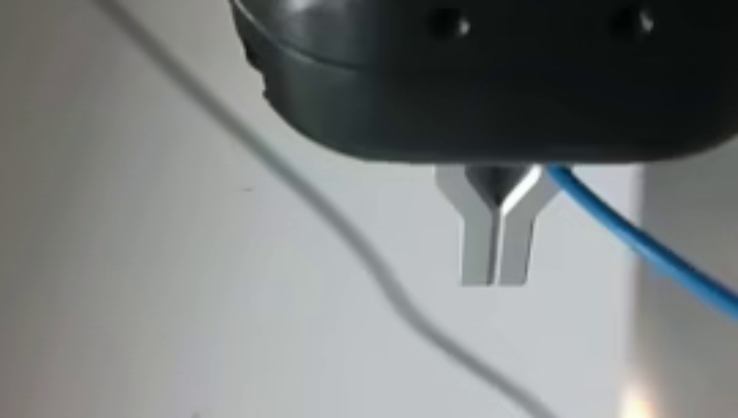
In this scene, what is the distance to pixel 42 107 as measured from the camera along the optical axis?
0.640m

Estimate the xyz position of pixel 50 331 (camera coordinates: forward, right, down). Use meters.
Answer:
(0.541, -0.200, 0.078)

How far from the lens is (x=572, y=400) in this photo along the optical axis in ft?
1.118

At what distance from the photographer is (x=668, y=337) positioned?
1.076 ft

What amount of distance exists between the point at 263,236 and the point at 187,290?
0.058 meters

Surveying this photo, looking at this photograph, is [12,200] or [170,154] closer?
[170,154]

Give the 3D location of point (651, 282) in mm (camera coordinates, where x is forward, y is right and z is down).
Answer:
(340, 118, 31)

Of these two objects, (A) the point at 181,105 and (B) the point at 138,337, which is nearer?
(B) the point at 138,337

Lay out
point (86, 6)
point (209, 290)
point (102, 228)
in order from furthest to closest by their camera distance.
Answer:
point (86, 6) → point (102, 228) → point (209, 290)

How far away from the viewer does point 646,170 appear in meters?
0.359

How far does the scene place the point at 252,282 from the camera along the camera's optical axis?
46.3 cm

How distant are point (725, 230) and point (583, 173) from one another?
7.0cm

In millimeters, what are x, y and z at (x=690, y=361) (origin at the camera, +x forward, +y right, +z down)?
(320, 127, 61)

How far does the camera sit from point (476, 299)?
383 millimetres

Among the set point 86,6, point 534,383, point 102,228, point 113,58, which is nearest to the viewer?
point 534,383

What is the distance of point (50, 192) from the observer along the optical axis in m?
0.596

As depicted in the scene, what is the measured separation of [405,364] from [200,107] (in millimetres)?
240

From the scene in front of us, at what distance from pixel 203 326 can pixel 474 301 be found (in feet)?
0.550

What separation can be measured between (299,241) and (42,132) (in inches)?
10.77

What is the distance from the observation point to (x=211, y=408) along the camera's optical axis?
1.464 feet

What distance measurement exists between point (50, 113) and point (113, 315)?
19.4 cm

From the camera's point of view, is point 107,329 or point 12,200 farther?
point 12,200

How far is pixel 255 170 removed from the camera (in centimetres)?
49.4
